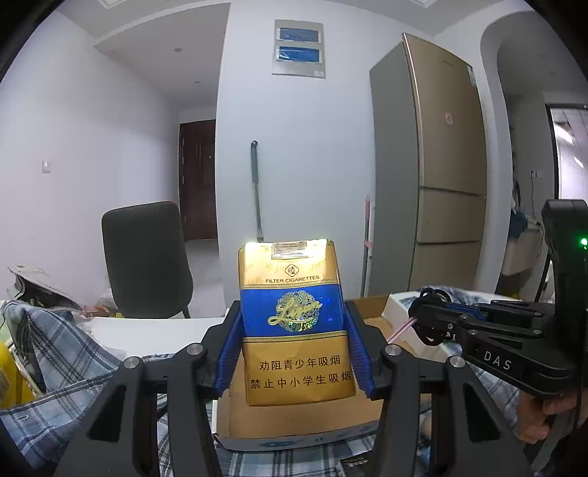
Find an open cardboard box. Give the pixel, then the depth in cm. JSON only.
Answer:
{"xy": [371, 305], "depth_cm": 32.0}

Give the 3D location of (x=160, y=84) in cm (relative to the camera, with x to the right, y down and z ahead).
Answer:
(-178.1, -219.4, 202.7)

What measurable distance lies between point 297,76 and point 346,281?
1.356 m

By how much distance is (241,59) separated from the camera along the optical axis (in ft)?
3.275

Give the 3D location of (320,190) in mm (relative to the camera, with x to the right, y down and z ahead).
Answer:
(155, -336, 1287)

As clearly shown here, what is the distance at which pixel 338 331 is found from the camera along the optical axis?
0.102 metres

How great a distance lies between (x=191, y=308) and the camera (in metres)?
1.802

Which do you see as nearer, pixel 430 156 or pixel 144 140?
pixel 430 156

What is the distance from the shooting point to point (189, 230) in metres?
3.716

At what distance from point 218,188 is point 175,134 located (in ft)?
9.824

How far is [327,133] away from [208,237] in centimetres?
310.6

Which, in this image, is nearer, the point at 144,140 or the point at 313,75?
the point at 313,75

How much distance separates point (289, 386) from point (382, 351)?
0.047 meters

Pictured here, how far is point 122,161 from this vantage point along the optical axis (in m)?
1.766

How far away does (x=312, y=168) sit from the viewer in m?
1.249

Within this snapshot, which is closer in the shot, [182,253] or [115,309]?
[182,253]

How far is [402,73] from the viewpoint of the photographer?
0.766 meters

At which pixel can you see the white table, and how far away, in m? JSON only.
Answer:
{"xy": [147, 330], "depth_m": 0.292}

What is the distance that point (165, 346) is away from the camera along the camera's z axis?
265 millimetres
